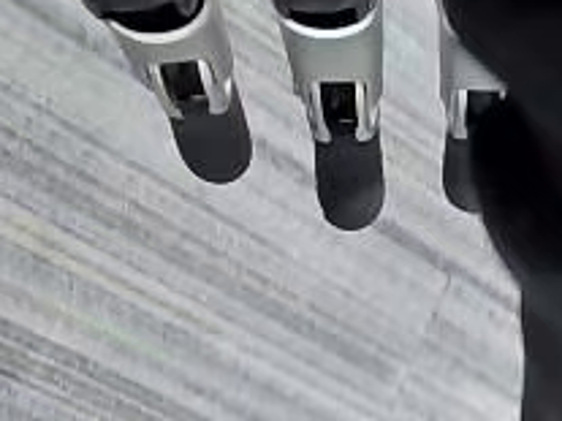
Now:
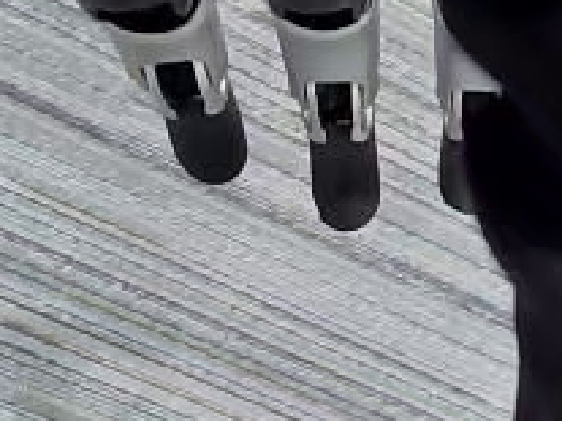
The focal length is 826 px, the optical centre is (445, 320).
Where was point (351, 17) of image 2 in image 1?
on the gripper
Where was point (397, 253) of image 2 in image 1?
hidden
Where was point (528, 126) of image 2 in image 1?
on the gripper
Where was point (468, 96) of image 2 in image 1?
on the gripper
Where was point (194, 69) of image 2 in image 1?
on the gripper
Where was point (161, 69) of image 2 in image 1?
on the gripper
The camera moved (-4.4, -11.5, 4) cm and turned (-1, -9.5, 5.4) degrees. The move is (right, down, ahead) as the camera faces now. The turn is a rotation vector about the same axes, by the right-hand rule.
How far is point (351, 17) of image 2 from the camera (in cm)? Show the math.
Match in image 1: it moves with the camera, so can't triangulate
Depth ~ 15.2 cm
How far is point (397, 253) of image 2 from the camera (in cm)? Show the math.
Match in image 1: hidden, so can't triangulate
Depth ~ 58.2 cm
